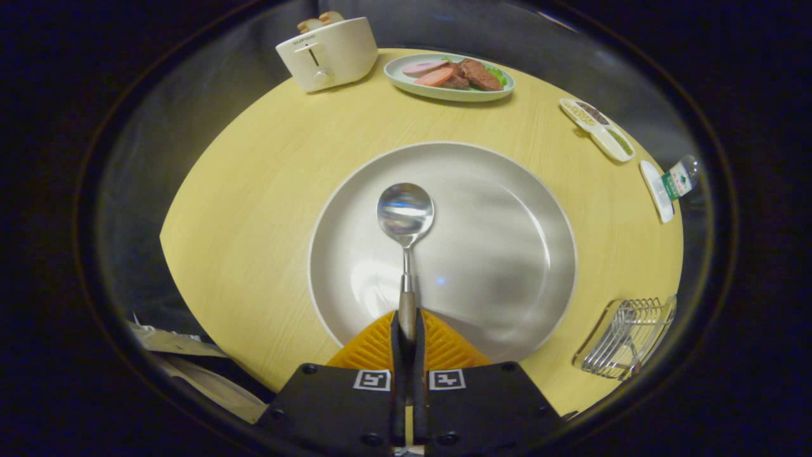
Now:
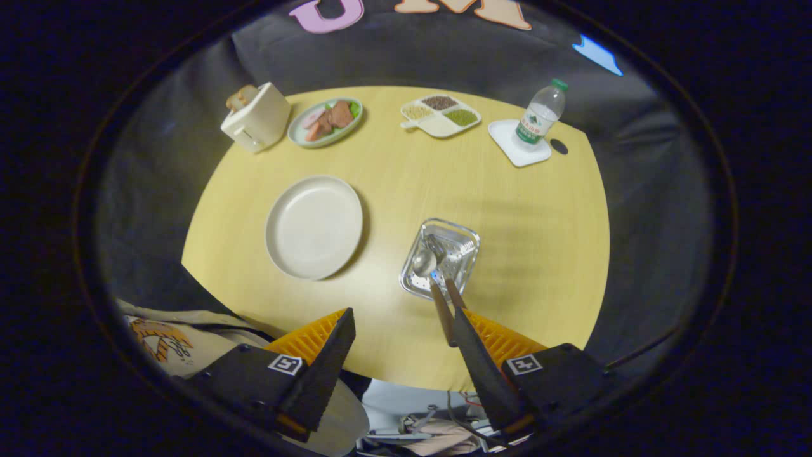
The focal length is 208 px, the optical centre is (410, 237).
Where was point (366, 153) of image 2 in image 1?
[536, 139]
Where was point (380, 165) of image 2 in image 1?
[562, 167]
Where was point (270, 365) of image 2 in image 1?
on the gripper
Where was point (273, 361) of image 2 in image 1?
on the gripper
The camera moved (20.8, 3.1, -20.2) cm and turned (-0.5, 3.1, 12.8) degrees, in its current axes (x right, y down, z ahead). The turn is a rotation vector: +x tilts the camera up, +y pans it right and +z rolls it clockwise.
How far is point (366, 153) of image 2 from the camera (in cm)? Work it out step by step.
In image 1: (536, 139)
Lens distortion: too large to triangulate
Depth by eye ≈ 40.9 cm
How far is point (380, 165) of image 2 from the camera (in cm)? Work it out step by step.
In image 1: (562, 167)
Lens distortion: too large to triangulate
Depth by eye ≈ 39.8 cm
